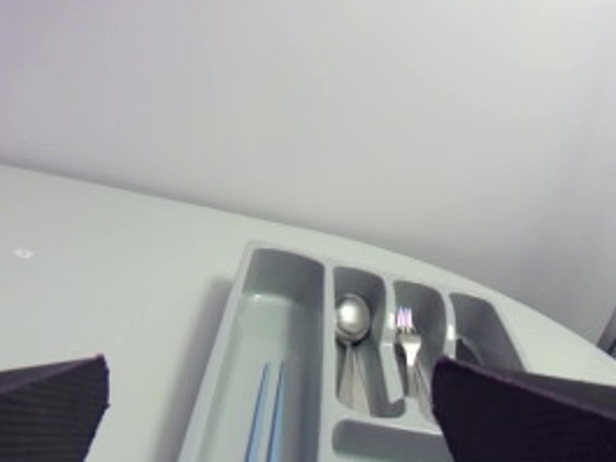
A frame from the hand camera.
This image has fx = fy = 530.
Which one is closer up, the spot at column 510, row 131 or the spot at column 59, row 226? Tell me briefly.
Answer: The spot at column 59, row 226, I think.
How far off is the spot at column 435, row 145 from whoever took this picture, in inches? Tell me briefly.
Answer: 30.8 inches or so.
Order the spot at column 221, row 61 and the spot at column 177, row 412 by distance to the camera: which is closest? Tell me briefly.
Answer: The spot at column 177, row 412, it seems.
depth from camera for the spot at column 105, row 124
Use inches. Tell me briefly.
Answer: Somewhere near 29.2 inches.
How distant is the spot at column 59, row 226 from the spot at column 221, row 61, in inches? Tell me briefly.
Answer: It comes to 12.7 inches.
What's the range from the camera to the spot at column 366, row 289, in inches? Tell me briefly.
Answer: Its depth is about 22.0 inches.
